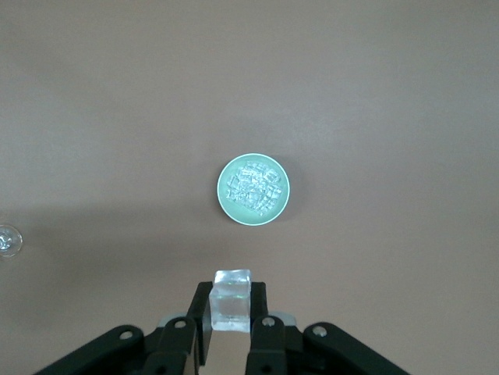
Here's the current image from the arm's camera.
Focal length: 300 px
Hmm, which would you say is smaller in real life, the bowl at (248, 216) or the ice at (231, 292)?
The ice.
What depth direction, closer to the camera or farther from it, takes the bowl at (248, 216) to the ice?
Closer.
